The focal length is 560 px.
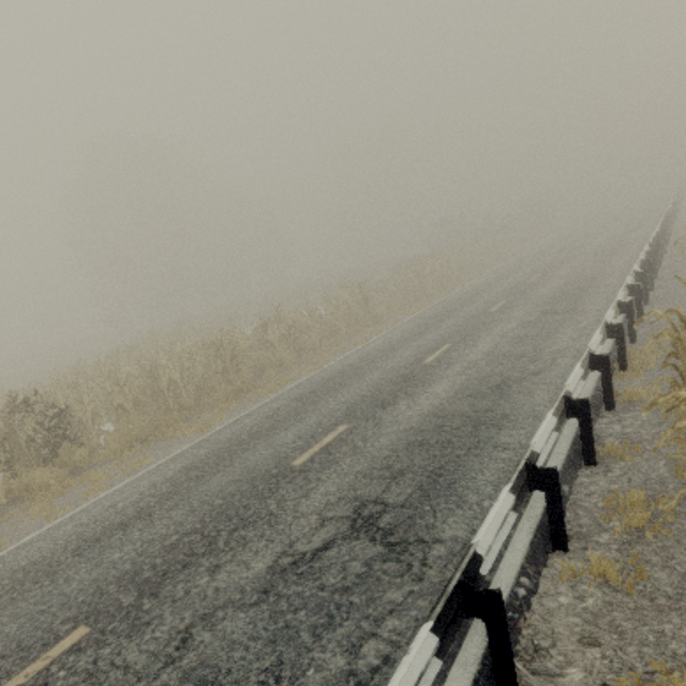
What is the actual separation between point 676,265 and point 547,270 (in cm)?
519

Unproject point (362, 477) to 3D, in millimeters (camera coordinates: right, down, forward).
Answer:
(240, 1879, 7773)

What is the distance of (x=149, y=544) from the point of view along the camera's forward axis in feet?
22.6

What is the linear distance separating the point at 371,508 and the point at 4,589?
4.84m

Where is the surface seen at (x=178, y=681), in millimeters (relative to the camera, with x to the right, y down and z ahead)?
(-1355, 2814, 4255)

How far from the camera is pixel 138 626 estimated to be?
508 centimetres

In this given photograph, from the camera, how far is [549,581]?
17.0 feet

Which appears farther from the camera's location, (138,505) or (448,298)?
(448,298)

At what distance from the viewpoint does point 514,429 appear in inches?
339

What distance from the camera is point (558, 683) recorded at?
159 inches

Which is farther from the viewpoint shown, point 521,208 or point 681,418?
point 521,208

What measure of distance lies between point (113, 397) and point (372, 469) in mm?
9161

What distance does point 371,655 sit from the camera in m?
4.33

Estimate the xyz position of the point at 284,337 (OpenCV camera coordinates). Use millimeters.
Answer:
(-2253, -129, 21031)

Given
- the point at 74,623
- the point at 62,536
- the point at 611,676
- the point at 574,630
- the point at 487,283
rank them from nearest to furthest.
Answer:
the point at 611,676, the point at 574,630, the point at 74,623, the point at 62,536, the point at 487,283

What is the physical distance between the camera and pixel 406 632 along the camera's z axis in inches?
180

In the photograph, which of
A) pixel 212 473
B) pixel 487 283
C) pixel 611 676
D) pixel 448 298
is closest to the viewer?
pixel 611 676

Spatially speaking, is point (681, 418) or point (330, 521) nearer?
point (330, 521)
